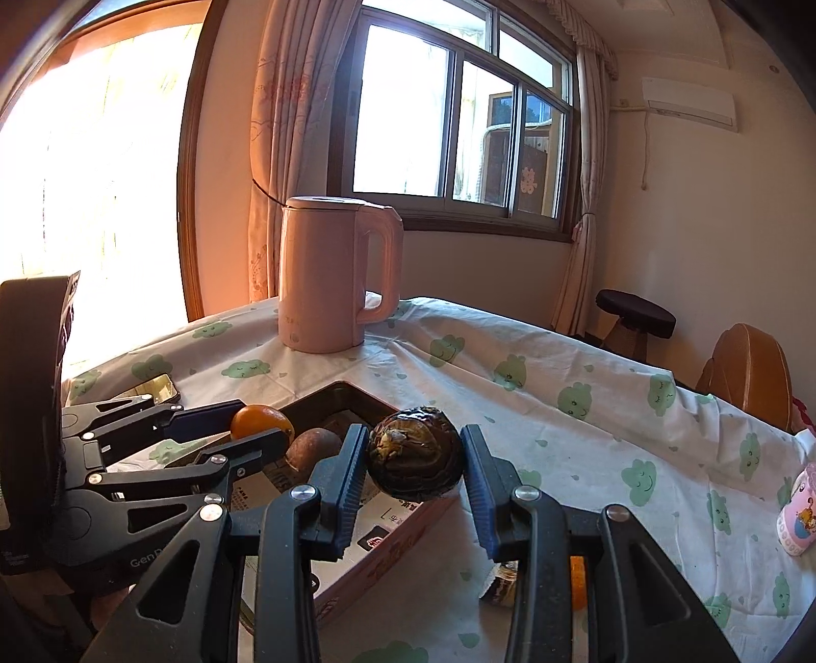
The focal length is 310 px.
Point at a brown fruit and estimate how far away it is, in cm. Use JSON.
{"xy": [311, 449], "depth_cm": 21.9}
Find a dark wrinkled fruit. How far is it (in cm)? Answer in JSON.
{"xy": [416, 459], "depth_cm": 10.0}
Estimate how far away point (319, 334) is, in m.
0.43
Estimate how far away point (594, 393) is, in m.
0.34
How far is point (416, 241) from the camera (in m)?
1.33
